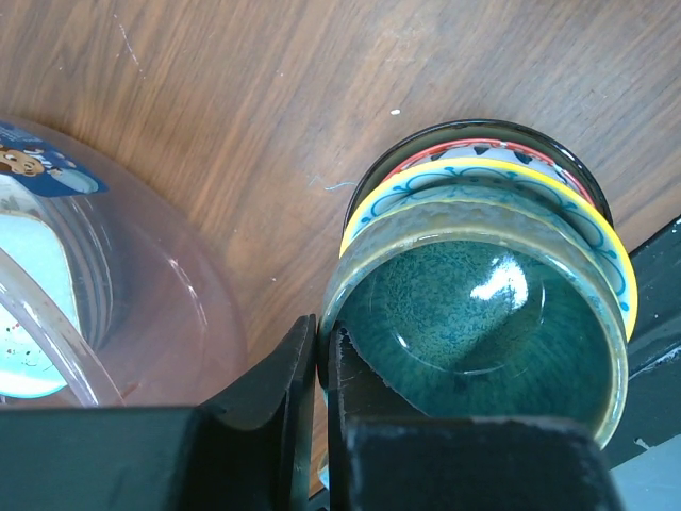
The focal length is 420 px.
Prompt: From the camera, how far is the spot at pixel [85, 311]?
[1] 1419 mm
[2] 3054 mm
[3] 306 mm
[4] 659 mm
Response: 3

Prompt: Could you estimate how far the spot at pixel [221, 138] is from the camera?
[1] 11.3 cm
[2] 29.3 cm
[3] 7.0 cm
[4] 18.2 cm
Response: 2

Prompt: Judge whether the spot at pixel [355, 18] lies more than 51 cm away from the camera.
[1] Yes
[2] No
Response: 2

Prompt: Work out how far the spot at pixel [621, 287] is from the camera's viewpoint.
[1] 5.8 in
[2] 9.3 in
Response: 1

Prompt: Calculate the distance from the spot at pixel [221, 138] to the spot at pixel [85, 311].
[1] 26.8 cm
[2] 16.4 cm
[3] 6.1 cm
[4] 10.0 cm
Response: 2

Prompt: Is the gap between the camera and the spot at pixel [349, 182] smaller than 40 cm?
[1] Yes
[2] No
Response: 1

